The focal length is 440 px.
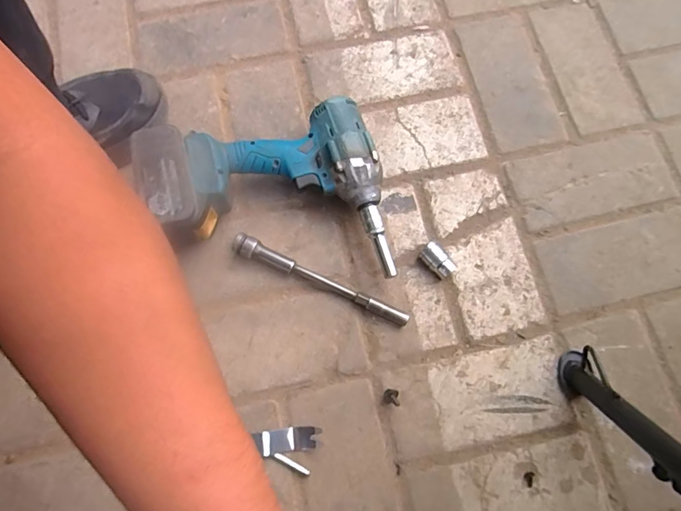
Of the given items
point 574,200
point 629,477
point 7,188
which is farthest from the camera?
point 574,200

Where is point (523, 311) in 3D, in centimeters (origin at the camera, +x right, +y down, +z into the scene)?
(19.7, 6.0, 47.3)

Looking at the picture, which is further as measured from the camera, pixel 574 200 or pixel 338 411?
pixel 574 200

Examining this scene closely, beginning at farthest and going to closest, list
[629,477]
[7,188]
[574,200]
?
[574,200] → [629,477] → [7,188]

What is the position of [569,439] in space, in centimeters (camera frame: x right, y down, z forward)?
(22.9, 18.4, 43.9)

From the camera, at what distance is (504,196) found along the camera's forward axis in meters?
0.51

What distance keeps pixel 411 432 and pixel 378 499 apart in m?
0.07

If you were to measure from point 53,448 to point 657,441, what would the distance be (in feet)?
1.75

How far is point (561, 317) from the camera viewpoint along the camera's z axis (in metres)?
0.47

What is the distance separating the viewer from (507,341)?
0.47 m

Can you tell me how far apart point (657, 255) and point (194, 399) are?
521 millimetres

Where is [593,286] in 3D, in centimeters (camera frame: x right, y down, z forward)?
(27.7, 3.4, 48.2)

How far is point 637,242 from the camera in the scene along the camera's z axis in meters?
0.50

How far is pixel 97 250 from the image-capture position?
6.56 inches

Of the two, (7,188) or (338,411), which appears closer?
(7,188)

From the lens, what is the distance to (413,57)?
550 millimetres

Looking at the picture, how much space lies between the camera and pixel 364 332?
1.534 feet

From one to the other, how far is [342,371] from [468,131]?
1.033 ft

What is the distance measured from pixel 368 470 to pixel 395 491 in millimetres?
32

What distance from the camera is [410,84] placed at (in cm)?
54.2

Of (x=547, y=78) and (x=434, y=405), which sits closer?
(x=434, y=405)

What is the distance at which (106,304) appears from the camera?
0.553ft

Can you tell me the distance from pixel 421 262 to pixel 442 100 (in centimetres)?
20.5
